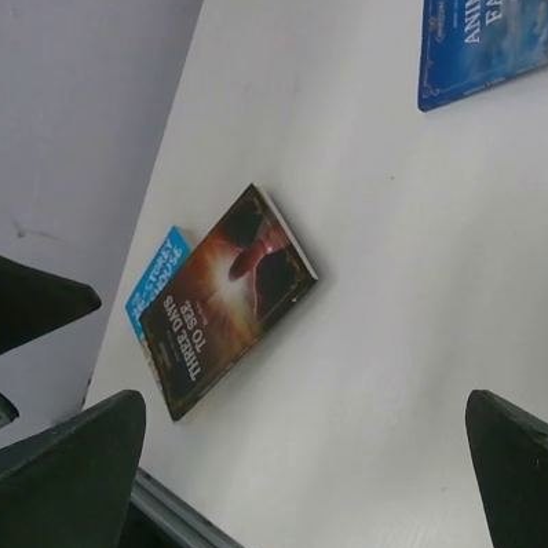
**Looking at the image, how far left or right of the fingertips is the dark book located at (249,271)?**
6.1 cm to the left

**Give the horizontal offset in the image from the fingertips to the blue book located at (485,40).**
13.2 cm to the right

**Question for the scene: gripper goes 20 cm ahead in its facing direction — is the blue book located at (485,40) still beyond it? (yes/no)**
yes

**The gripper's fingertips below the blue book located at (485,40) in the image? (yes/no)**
yes

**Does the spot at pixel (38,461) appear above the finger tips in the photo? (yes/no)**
no

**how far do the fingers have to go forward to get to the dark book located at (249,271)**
approx. 29.8 cm

